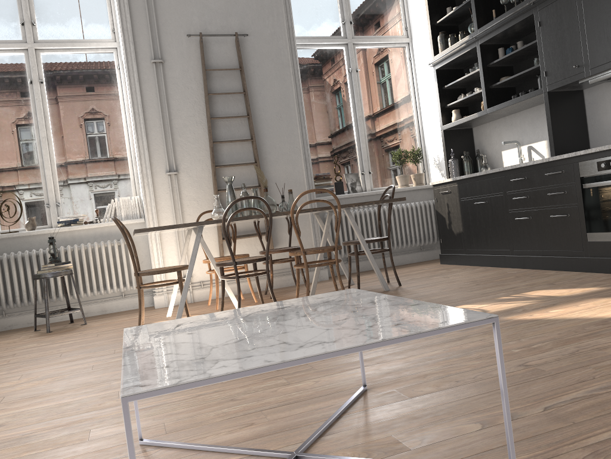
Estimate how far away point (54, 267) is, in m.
4.93
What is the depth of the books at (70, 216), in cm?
550.4
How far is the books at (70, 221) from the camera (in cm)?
549.0
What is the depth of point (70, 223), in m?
5.48
